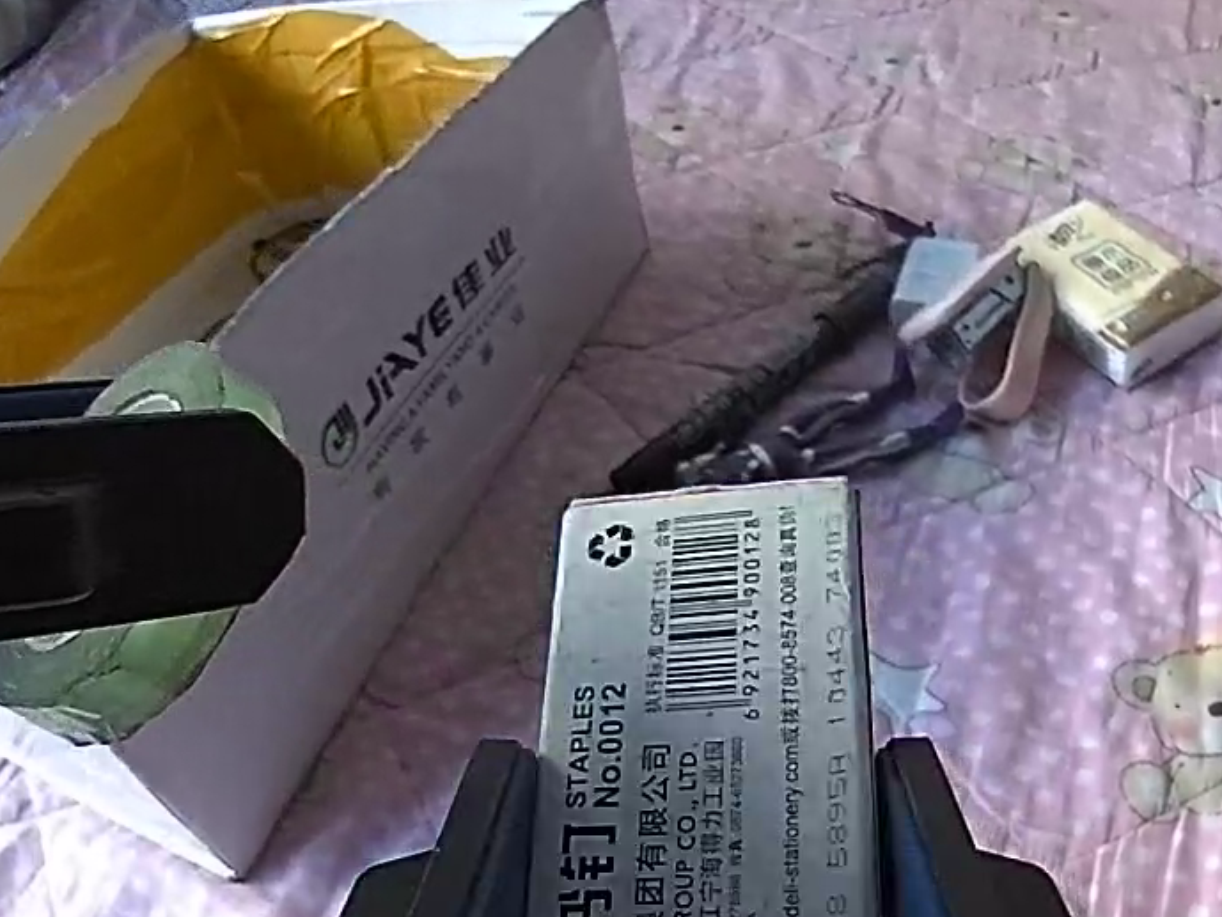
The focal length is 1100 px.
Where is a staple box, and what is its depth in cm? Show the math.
Pixel: (706, 767)
Endpoints: (540, 783), (875, 783)
Span in the image = 875 - 540 = 335 px
Real span ≈ 3.6 cm
Depth = focal length · real span / span in the image = 1100 · 3.6 / 335 = 11.8 cm
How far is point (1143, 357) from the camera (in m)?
0.353
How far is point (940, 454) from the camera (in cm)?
35.2
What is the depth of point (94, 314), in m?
0.438
